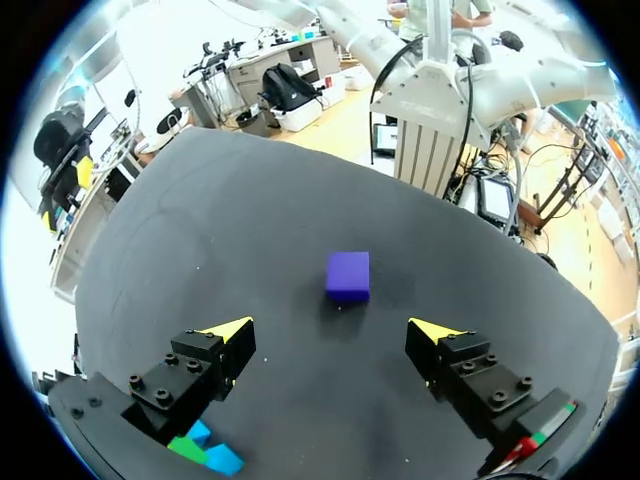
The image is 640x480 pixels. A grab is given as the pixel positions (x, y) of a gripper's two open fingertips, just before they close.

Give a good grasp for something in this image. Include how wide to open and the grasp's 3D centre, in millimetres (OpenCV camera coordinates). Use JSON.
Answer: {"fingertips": [[317, 282], [382, 280]], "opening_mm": 53, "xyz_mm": [16, 30, 168]}

